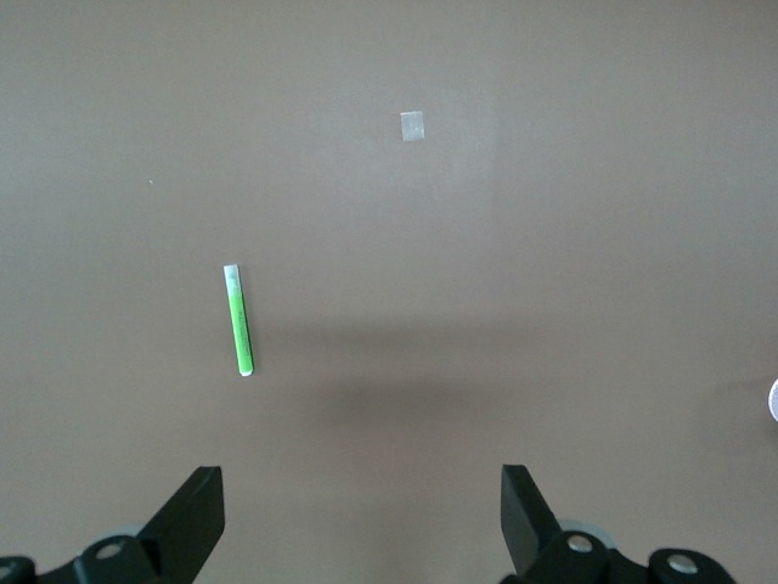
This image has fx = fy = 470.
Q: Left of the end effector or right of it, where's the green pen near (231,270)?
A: left
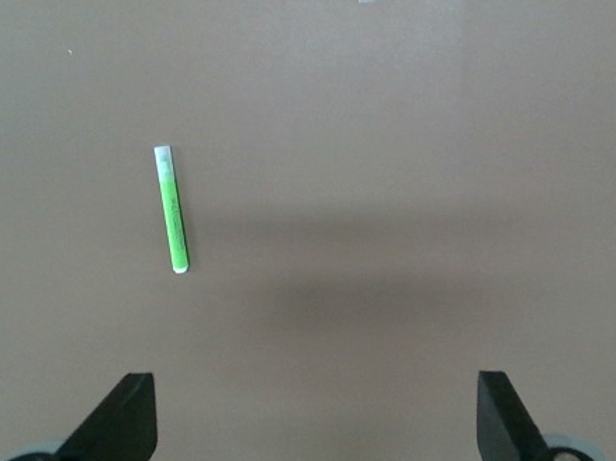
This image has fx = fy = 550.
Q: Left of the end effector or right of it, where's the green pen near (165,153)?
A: left
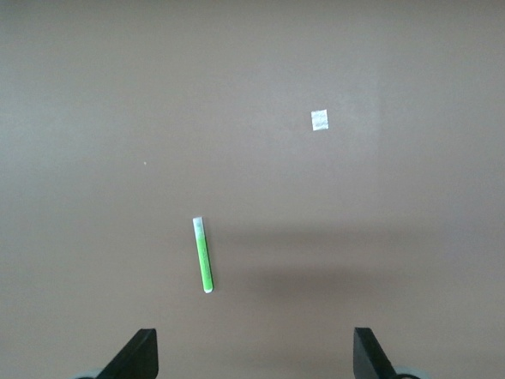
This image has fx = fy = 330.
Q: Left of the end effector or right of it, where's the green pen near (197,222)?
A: left
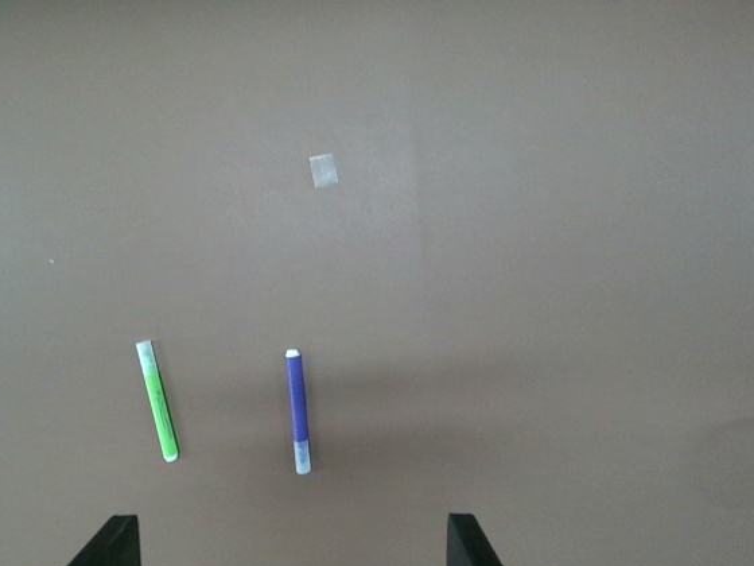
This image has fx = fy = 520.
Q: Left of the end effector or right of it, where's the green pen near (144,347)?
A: left
